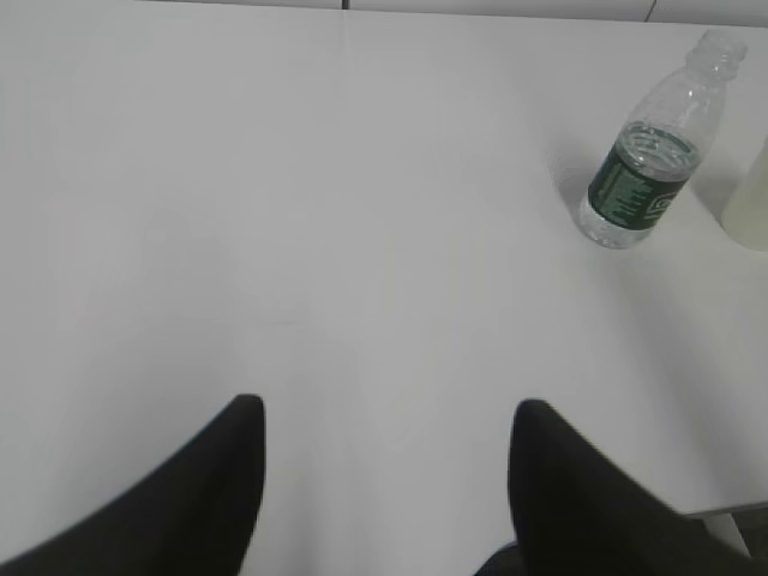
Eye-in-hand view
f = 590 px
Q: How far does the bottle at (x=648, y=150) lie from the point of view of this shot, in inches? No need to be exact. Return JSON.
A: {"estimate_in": 16}
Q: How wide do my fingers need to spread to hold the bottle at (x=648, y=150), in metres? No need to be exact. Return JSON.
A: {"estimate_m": 0.06}
